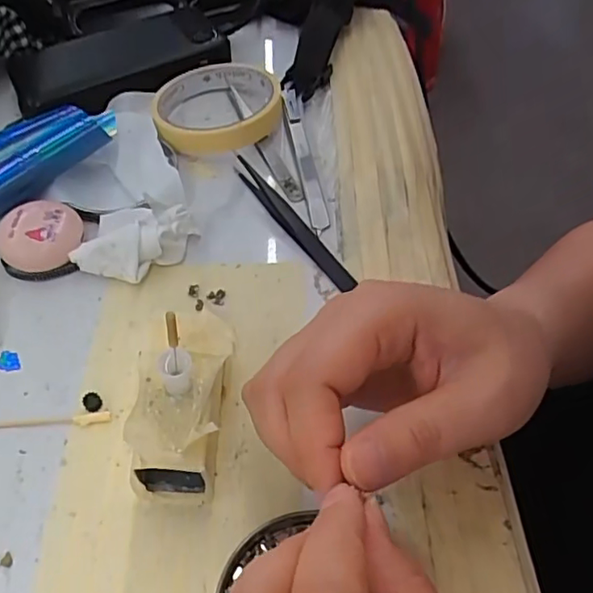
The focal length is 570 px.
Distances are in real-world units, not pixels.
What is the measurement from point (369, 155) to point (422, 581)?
288mm

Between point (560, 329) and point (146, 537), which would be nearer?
point (146, 537)

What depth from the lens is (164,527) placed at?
0.760 ft

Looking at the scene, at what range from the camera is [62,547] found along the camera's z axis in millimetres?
223

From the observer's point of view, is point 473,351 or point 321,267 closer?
point 473,351

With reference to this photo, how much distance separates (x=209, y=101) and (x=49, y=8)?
166 millimetres

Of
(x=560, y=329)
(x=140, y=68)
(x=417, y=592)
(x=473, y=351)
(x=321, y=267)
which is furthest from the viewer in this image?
(x=140, y=68)

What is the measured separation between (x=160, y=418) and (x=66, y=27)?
385 mm

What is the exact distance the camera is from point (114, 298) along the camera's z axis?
311mm

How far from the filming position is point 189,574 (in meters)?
0.220

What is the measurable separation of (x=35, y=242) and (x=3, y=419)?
0.335 ft

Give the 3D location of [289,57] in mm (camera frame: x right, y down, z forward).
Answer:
(-9, -198, 514)

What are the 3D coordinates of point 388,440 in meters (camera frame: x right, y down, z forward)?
(0.027, 0.044, 0.174)

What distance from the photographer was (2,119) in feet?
1.411

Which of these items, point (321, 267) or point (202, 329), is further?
point (321, 267)

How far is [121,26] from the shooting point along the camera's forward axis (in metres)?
0.471

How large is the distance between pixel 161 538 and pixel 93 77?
0.334m

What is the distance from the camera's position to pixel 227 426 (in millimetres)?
265

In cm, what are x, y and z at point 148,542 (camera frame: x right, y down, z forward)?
(-6.3, 10.4, 22.7)

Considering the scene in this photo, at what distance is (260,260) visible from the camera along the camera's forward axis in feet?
1.104

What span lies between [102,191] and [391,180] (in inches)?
7.10

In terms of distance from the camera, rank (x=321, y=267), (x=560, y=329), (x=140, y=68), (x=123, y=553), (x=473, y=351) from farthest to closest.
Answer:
(x=140, y=68)
(x=321, y=267)
(x=560, y=329)
(x=123, y=553)
(x=473, y=351)

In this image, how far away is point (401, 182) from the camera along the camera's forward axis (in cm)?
37.5
